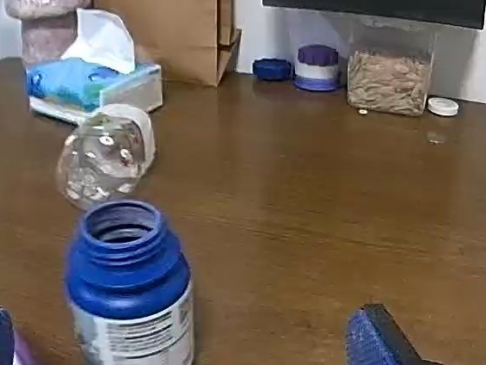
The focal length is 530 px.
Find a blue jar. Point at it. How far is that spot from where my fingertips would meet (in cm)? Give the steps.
Where the fingertips would meet: pixel (184, 311), depth ≈ 12.9 cm
Blue jar: pixel (128, 286), depth ≈ 23.4 cm
Ahead = object depth - fingertip depth = 23.4 - 12.9 = 10.5 cm
Right of the fingertips ≈ -2.4 cm
Down from the fingertips ≈ 1.8 cm
Total distance = √(ahead² + right² + down²) = √(10.5² + (-2.4)² + 1.8²) = 10.9 cm
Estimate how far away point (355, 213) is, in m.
0.417
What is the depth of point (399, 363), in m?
0.089
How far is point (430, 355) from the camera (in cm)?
27.6
